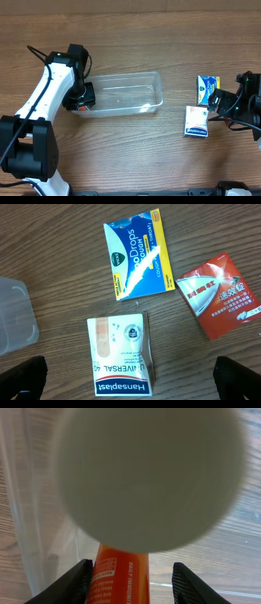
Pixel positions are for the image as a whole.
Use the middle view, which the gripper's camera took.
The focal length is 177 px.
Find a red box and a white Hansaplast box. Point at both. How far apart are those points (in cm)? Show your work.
Red box: at (221, 293), depth ≈ 21.2 cm
White Hansaplast box: at (118, 354), depth ≈ 22.7 cm
Gap across the image ≈ 14.7 cm
Depth gap = 22.7 − 21.2 = 1.5 cm
Distance = √(gap across the image² + depth gap²) = √(14.7² + 1.5²) = 14.8 cm
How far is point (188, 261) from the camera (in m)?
0.25
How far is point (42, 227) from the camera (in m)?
0.31
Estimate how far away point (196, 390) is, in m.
0.25
